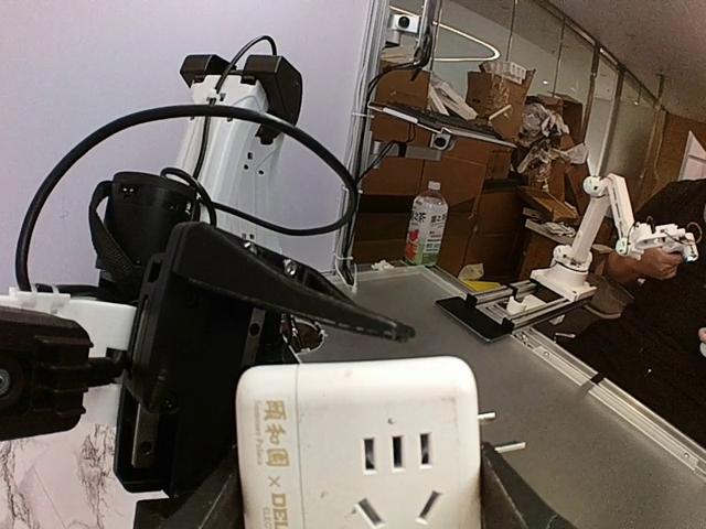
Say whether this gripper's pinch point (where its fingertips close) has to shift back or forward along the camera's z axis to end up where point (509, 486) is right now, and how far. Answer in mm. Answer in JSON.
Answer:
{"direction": "back", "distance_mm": 26}

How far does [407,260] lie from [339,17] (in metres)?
0.619

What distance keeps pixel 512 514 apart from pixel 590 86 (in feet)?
16.451

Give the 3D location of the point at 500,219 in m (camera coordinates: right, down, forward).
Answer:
(1.145, -0.426, 2.881)

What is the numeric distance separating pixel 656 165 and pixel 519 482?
6.121 m

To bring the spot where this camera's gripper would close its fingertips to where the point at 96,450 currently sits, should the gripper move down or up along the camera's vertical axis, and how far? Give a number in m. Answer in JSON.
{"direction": "down", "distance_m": 0.156}

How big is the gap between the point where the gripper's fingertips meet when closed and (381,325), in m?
0.040

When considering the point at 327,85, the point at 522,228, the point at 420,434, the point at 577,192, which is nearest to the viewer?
the point at 420,434

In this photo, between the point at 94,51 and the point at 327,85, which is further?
the point at 327,85

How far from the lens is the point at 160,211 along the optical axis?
0.183m

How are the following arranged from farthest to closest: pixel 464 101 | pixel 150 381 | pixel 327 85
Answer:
pixel 464 101
pixel 327 85
pixel 150 381

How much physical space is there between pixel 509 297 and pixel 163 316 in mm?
842

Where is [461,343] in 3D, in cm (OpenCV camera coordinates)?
(18.6, 13.1, 65.9)

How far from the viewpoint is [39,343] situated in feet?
0.262

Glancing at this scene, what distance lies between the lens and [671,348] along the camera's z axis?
643 millimetres

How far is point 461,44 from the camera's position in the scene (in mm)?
2630

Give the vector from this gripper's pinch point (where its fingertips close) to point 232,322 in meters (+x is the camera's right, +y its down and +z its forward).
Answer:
(-0.051, -0.033, 0.046)

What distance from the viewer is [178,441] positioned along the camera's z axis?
12.6cm

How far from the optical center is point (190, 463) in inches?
5.04

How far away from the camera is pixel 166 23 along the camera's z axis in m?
0.474

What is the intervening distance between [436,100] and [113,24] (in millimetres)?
2223

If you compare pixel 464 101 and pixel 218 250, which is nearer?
pixel 218 250

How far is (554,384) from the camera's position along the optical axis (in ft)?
1.864

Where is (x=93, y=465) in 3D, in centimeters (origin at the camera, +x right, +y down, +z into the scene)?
(-30.1, 21.9, 30.7)

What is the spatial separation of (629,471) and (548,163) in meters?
3.230

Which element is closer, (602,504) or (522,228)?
(602,504)

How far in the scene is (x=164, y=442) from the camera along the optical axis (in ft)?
0.421
